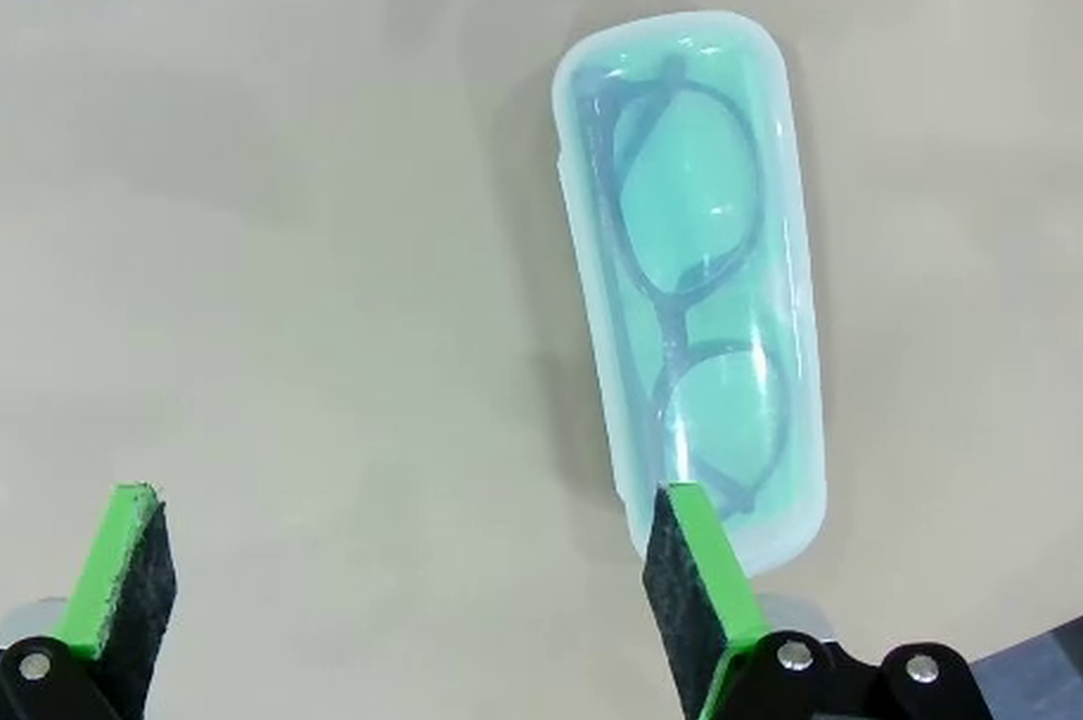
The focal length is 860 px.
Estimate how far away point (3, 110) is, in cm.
24.2
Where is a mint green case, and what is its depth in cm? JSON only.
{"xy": [688, 285], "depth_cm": 22.7}
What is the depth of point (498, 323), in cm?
25.3
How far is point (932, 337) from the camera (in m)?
0.246
